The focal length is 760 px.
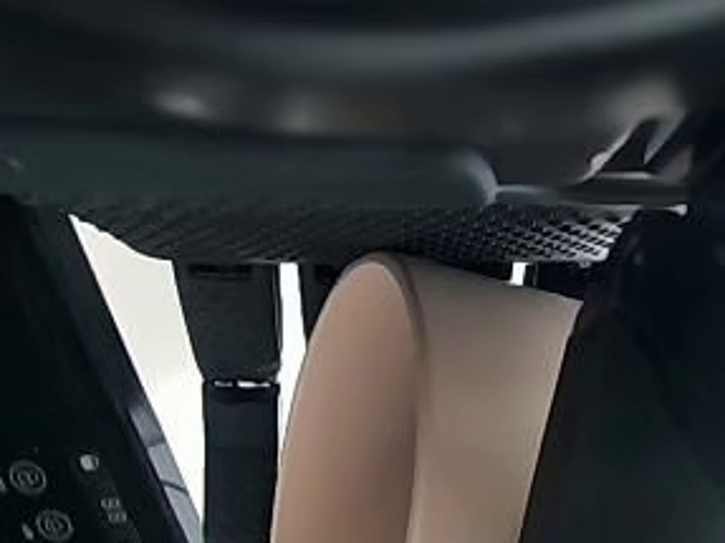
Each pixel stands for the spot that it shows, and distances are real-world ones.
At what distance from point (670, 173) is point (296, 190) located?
0.036 metres

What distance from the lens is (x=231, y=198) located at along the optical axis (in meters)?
0.066

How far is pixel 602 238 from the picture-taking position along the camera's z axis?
0.333ft

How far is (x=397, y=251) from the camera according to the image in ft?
0.361

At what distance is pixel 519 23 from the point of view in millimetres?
49

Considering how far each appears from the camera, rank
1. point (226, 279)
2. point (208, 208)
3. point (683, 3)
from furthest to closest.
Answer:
1. point (226, 279)
2. point (208, 208)
3. point (683, 3)

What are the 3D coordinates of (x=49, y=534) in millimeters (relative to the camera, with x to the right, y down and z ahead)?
(-156, 130, 374)

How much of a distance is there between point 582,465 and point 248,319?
97mm

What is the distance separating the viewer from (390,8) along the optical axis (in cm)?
4.9

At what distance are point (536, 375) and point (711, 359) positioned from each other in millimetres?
40

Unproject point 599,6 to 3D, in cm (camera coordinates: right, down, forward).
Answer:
(1.4, -1.5, 4.8)

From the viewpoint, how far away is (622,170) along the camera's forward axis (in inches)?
3.03

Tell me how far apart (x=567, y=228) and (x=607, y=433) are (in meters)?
0.042

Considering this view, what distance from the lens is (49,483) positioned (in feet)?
1.194

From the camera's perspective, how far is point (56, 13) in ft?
0.169

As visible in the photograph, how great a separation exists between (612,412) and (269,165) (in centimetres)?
3.4

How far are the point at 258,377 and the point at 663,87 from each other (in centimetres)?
12.2

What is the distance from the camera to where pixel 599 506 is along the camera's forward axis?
0.063 meters

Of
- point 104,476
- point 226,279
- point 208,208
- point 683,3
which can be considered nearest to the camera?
point 683,3

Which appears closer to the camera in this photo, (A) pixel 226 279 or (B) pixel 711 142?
(B) pixel 711 142

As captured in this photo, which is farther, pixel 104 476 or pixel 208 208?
pixel 104 476

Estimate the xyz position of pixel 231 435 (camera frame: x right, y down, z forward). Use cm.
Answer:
(-2.8, 3.5, 16.2)

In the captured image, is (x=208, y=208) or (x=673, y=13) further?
(x=208, y=208)
